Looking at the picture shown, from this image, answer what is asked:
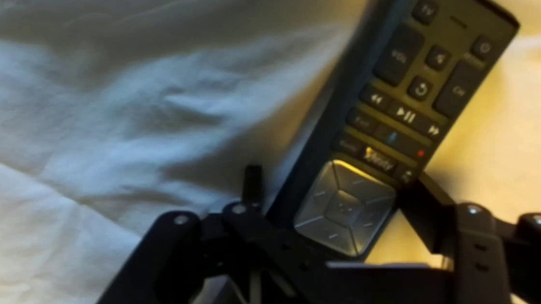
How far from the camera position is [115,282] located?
8.7cm

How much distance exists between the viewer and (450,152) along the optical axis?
0.533 ft

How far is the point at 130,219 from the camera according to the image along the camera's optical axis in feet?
0.516

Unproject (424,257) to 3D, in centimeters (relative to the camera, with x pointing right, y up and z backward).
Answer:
(7.4, -5.1, -17.2)

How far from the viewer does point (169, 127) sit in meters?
0.153

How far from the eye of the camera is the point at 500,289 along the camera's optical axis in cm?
7.9

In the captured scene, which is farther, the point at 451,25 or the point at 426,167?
the point at 426,167

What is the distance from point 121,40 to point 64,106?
0.037 m

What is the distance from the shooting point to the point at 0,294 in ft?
0.514

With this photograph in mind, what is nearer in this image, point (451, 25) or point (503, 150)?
point (451, 25)

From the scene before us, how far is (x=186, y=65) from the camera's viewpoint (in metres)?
0.149

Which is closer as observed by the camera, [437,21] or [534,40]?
[437,21]

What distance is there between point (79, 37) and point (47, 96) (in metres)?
0.029

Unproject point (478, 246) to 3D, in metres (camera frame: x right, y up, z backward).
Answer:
(0.055, -0.025, -0.095)

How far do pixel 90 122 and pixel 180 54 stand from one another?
0.157ft

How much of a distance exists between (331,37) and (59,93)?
4.60 inches

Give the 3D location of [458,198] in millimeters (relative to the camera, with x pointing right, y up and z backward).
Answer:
(87, -22, -167)

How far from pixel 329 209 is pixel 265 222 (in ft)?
0.138

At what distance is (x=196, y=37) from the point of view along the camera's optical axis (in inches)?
5.78

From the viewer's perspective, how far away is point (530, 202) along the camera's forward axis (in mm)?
169

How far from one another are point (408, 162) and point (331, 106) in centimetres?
3.9
